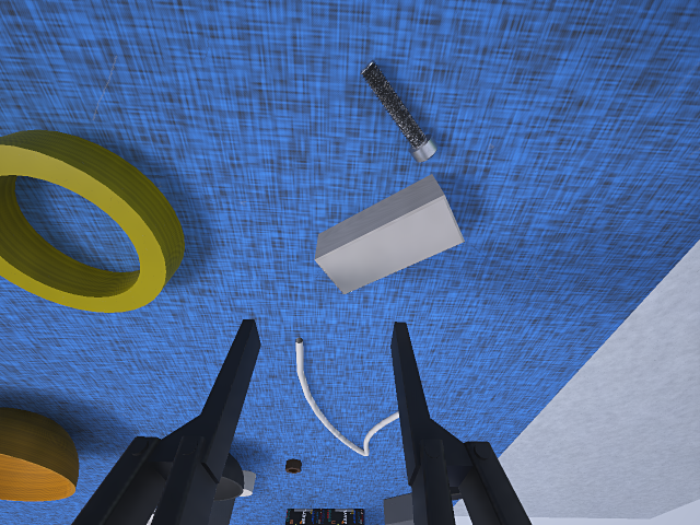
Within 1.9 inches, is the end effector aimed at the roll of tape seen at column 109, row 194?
No.

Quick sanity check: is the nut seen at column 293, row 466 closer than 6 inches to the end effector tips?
No.

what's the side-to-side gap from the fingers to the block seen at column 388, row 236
Right by 1.2 inches.

